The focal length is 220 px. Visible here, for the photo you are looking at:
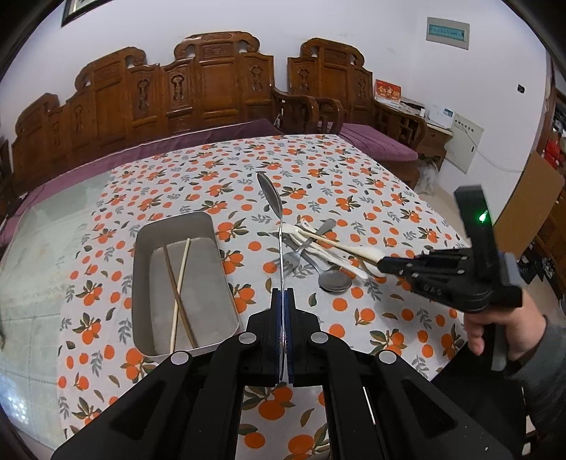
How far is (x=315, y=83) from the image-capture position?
3.918 feet

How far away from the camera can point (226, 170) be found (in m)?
0.525

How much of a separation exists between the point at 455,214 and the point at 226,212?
1.847 m

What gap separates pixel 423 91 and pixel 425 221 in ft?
5.914

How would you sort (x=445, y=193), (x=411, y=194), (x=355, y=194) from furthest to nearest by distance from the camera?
(x=445, y=193), (x=411, y=194), (x=355, y=194)

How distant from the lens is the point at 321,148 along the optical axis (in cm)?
66.9

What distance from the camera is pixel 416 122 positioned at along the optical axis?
1.062m

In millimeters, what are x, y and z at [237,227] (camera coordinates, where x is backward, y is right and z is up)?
(-377, -80, 23)

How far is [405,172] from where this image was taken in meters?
1.135

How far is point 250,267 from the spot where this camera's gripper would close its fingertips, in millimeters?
193

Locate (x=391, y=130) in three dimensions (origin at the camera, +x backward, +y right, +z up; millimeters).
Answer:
(-1264, 774, 784)

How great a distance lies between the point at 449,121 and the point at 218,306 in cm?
198.8

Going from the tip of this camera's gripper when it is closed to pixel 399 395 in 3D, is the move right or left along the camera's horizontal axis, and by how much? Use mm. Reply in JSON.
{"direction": "right", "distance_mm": 36}

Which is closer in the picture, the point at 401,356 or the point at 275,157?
the point at 401,356

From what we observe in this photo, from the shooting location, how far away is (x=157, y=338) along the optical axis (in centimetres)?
22.4

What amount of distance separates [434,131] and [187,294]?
5.967 feet

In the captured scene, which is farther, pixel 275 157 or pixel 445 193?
pixel 445 193

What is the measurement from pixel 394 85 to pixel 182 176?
5.988ft

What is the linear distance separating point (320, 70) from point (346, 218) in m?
1.343

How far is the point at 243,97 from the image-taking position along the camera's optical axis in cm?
111.1

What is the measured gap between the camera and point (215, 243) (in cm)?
34.3

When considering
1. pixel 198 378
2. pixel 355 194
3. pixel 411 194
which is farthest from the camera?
pixel 411 194

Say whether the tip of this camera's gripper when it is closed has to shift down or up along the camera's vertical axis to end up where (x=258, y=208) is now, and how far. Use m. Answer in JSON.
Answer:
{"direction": "up", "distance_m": 0.096}

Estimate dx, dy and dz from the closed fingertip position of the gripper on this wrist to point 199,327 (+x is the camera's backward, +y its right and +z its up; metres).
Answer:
(-0.114, -0.104, -0.074)

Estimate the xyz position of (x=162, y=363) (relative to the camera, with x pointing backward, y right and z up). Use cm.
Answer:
(-6.0, -4.3, -4.4)

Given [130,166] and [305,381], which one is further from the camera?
[130,166]

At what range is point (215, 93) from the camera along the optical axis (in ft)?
3.416
